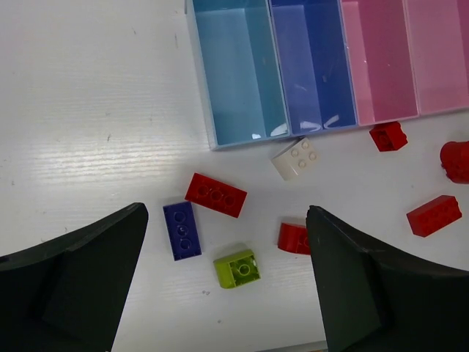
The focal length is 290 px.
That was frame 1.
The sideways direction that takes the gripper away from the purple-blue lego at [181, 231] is right.
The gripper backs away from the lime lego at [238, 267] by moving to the left.
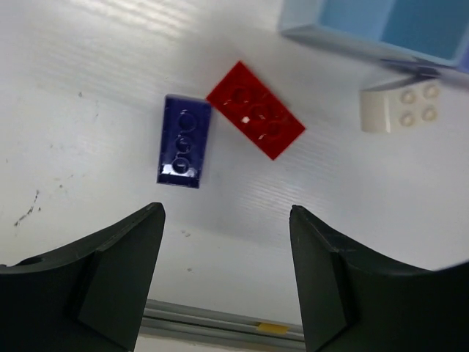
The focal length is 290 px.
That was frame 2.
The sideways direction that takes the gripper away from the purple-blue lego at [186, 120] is right.
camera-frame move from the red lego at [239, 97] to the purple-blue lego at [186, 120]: 36mm left, 12mm down and 13mm forward
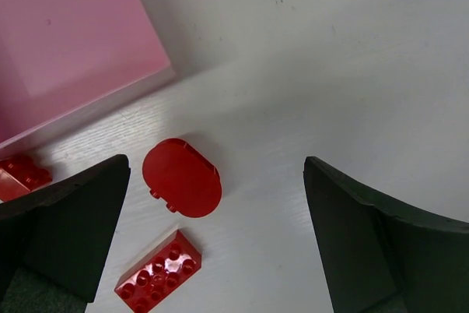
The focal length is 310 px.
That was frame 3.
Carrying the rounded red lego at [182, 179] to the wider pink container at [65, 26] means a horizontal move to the left in the frame.
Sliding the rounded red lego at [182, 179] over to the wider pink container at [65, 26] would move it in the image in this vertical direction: up.
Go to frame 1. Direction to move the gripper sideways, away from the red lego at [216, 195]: right.
